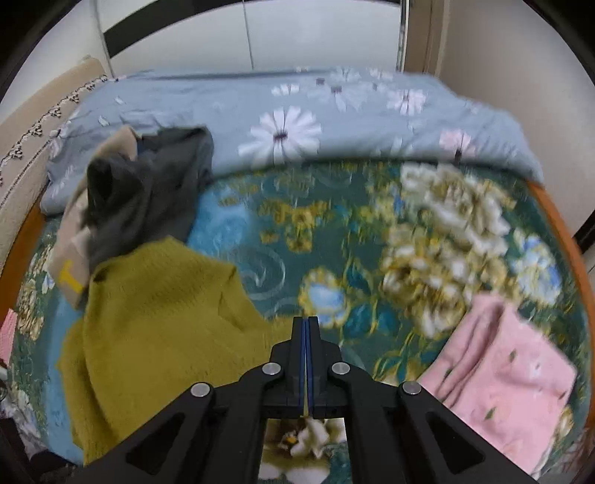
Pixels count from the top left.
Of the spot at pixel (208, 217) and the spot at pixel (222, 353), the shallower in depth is the spot at pixel (222, 353).
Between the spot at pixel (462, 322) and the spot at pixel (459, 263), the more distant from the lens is the spot at pixel (459, 263).
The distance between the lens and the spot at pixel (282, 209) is 40.9 cm.
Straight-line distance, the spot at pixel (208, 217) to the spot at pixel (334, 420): 40.4 cm.
